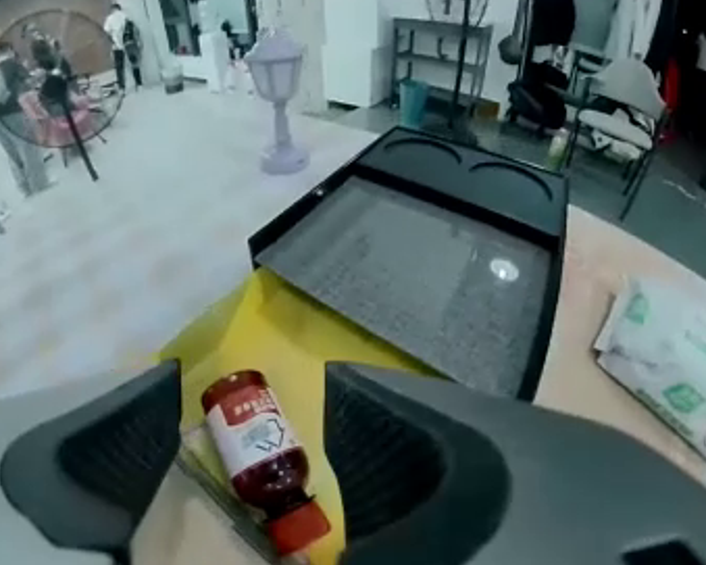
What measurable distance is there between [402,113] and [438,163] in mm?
2419

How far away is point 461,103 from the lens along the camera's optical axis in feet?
7.892

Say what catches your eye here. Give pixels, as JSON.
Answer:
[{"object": "yellow box", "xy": [250, 340]}, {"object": "small bottle", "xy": [259, 457]}]

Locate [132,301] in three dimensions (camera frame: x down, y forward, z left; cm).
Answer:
(3.3, 31.0, 24.9)

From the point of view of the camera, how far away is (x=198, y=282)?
1.125ft

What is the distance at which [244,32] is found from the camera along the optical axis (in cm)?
347.8

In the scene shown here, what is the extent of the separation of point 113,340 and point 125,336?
15mm

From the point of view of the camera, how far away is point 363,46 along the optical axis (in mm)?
2209

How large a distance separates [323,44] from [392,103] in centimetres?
83.8

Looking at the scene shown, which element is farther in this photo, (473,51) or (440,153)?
(473,51)

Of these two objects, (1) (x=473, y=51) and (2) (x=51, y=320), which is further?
(1) (x=473, y=51)

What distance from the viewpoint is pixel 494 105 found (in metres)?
2.558

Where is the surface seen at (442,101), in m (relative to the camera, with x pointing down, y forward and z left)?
(-1.464, 2.456, -0.833)

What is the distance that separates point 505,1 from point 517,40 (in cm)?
33.4

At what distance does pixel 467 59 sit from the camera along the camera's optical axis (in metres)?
2.316

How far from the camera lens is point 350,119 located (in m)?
2.419

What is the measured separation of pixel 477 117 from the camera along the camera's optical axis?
2613mm

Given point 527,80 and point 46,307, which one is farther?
point 527,80
